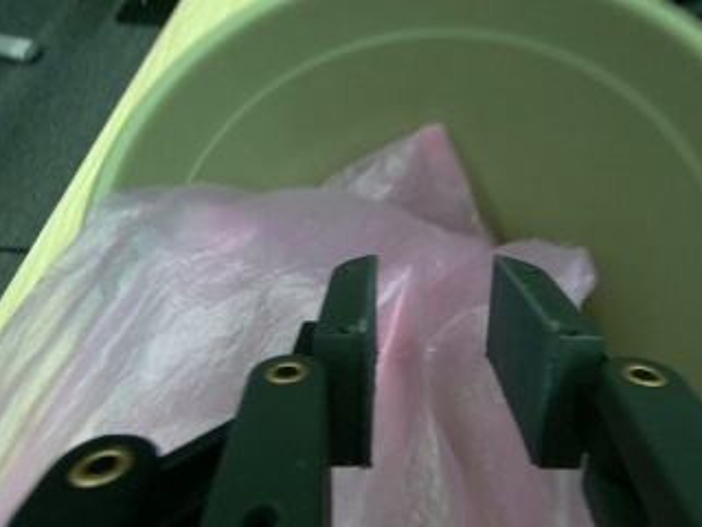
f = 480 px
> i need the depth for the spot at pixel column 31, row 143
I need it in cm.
Close to 143.5 cm.
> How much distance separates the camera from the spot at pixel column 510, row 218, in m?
It's about 0.250 m away.
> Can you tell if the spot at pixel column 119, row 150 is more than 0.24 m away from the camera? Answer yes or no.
no
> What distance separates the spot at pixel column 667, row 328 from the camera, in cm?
Around 17.1 cm.
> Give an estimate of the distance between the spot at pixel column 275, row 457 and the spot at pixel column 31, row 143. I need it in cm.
About 168.6 cm, straight-line.
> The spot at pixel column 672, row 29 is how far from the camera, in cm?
Roughly 15.0 cm.
